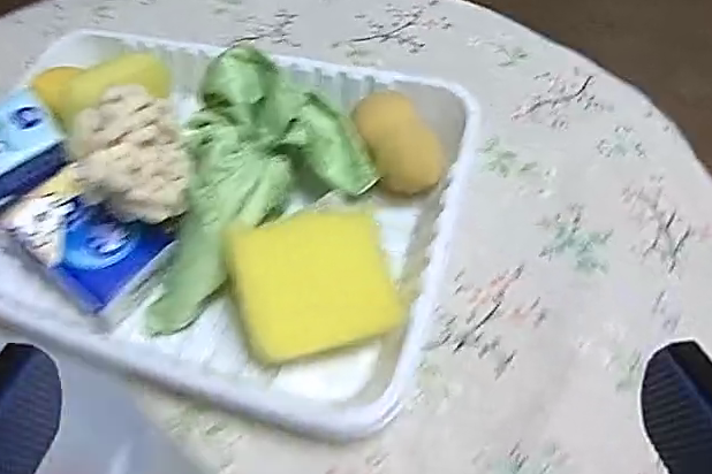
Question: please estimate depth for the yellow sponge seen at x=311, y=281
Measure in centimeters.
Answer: about 29.5cm

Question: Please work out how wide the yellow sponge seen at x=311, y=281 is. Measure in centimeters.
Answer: about 6.6cm

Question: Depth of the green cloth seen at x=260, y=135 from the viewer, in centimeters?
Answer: about 34.4cm

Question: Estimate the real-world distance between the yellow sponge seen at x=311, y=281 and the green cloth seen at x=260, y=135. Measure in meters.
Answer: about 0.084m

